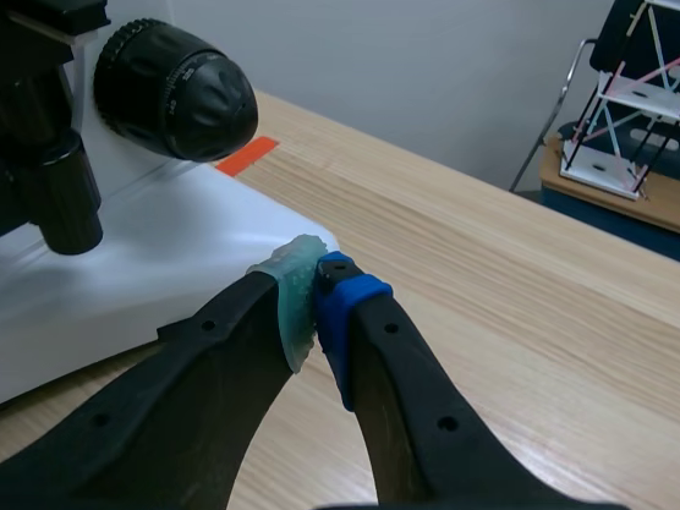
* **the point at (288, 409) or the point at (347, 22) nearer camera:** point at (288, 409)
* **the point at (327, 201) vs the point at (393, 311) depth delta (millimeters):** 282
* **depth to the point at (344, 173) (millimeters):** 407
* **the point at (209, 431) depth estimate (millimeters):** 84
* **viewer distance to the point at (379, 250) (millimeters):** 343
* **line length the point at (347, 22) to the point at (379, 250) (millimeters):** 892
